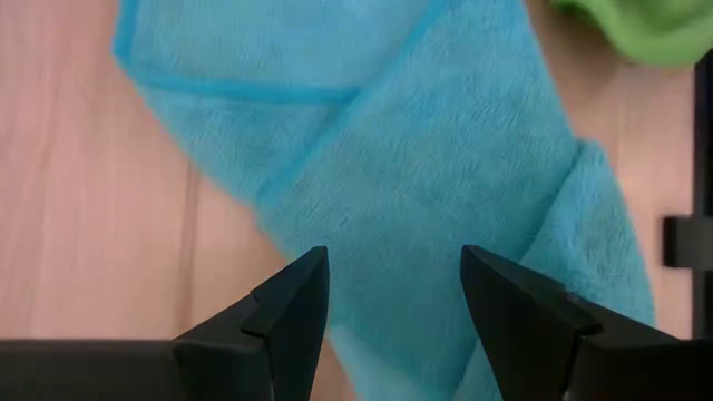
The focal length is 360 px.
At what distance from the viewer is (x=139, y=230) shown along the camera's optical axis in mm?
132

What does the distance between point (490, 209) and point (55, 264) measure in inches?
6.39

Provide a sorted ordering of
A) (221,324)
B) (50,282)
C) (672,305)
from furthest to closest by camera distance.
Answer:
(672,305) > (50,282) > (221,324)

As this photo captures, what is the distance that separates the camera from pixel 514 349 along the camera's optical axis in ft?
0.250

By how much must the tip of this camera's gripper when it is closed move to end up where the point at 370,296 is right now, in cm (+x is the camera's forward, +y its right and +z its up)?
(3.2, -0.6, -1.7)

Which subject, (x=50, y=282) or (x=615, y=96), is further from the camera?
(x=615, y=96)

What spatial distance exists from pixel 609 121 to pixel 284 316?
18.3 cm

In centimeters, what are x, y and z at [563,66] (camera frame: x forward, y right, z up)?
(17.0, 9.7, 6.6)

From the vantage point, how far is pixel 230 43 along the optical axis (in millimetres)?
137

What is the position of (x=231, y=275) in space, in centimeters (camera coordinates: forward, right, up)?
(13.7, -4.9, -2.7)

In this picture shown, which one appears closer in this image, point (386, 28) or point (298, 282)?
point (298, 282)

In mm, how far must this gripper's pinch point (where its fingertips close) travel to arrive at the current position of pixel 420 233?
38

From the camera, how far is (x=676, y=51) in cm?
13.9

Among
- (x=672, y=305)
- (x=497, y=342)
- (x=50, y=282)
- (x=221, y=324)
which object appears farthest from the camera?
(x=672, y=305)

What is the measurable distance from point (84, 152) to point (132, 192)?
2.2 cm

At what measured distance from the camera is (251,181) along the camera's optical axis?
0.461 feet

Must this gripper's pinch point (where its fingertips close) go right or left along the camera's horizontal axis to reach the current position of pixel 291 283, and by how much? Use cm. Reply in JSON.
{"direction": "left", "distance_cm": 2.5}

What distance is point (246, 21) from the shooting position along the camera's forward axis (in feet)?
0.454

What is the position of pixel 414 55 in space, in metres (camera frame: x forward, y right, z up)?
(0.144, 0.022, 0.060)

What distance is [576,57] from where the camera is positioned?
17.1 cm

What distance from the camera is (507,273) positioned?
0.083 m

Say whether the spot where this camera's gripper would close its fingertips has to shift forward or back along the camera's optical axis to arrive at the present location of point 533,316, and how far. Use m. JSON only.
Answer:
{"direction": "back", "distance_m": 0.041}

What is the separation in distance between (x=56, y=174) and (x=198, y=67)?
0.208 feet

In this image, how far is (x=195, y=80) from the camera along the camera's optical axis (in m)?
0.137

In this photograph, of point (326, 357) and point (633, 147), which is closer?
point (326, 357)

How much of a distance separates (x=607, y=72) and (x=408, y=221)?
12.7 centimetres

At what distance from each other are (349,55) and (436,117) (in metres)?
0.043
